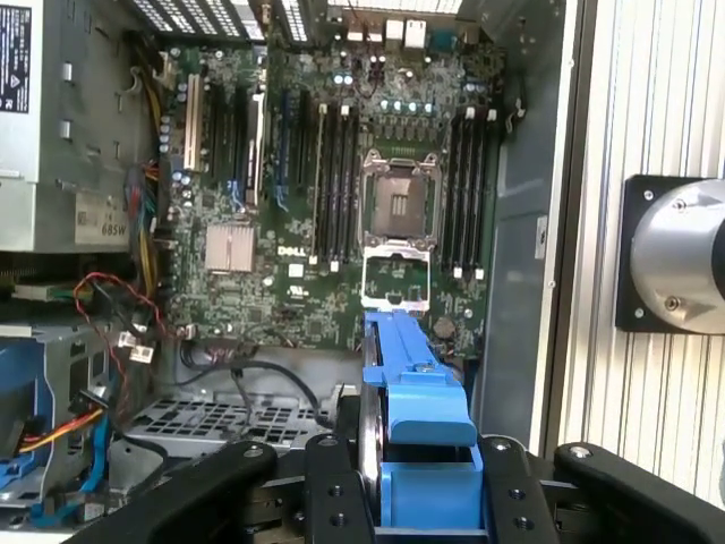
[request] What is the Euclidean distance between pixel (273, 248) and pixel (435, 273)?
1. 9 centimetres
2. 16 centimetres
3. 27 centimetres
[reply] 2
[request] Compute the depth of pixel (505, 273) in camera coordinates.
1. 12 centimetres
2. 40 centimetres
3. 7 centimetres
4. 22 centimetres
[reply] 2
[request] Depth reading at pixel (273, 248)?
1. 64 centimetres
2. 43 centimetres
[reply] 2
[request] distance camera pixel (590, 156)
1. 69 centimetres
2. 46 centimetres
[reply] 2
